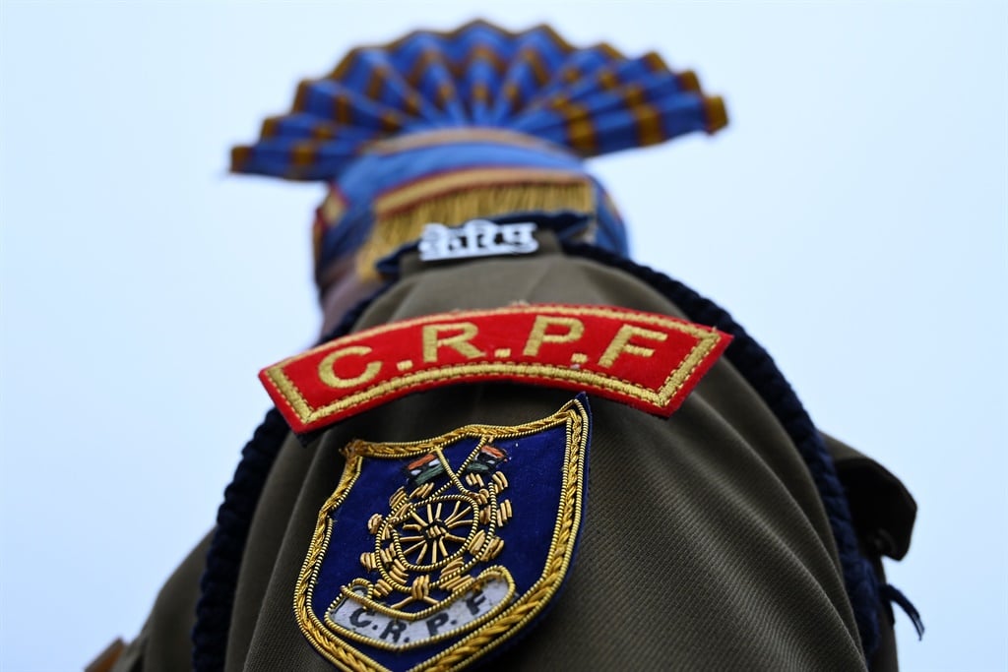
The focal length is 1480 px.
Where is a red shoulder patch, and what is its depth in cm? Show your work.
Location: (497, 353)
Edges: (259, 374), (730, 337)
Size in pixels = √((730 - 259)² + (374 - 337)²) = 472 px
Physical size ≈ 10.0 cm
Distance from the camera = focal length · physical size / size in pixels = 1480 · 10.0 / 472 = 31.4 cm
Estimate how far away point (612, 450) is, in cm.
29.5
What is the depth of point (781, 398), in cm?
33.4
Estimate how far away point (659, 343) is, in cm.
31.1
